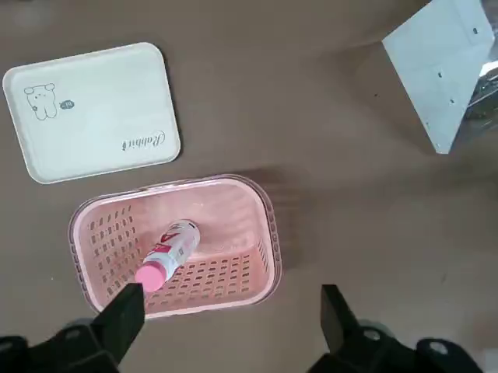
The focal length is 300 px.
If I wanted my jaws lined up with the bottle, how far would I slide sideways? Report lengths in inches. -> 4.4 inches to the left
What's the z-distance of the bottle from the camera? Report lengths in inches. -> about 19.3 inches
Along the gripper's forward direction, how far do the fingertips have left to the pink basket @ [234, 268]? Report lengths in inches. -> about 15.0 inches
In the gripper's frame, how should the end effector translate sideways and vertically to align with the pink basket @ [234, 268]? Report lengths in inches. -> 1.1 inches to the left and 5.5 inches down
